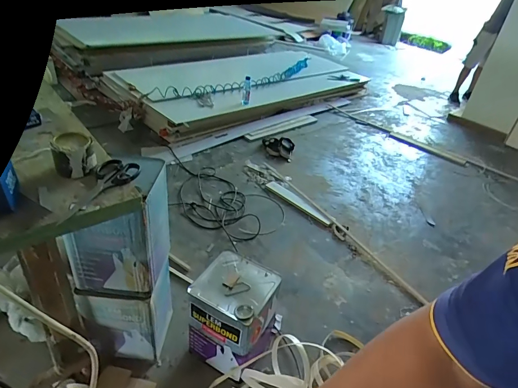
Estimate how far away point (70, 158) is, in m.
0.65
